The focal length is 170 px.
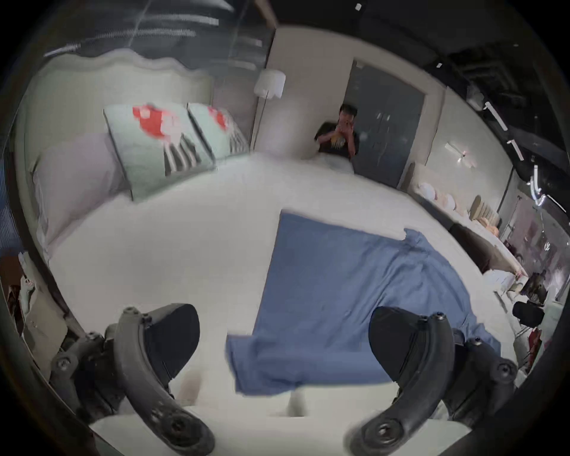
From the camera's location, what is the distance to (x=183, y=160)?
1.640 feet

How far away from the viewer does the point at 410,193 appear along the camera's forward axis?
245.4 cm

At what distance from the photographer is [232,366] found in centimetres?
15.2

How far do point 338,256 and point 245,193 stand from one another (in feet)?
1.164

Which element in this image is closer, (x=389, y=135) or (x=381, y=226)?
(x=381, y=226)

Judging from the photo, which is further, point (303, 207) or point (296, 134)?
point (296, 134)

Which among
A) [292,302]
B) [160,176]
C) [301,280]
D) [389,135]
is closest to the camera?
[292,302]

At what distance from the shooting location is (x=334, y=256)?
368mm

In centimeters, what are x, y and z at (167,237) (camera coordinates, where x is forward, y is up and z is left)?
(30.5, -1.9, 25.0)

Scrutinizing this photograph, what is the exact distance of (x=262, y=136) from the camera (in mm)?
2608

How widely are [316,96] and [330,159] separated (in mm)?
1563

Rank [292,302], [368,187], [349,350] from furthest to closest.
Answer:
[368,187], [292,302], [349,350]

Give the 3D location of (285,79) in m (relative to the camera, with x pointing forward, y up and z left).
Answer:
(1.613, 1.902, 0.002)

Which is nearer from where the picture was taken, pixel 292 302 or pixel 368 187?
pixel 292 302

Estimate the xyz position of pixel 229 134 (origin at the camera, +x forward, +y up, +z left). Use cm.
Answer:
(90.6, 57.8, 33.9)

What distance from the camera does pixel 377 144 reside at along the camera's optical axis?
243.3 cm

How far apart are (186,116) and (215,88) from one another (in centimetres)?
109.6

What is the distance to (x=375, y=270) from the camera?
1.153 feet

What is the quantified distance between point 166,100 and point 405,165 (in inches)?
137.92

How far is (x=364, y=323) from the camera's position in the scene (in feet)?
0.761

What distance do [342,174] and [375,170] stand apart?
6.464 feet

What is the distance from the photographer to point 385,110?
6.831ft

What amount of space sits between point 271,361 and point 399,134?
11.242ft
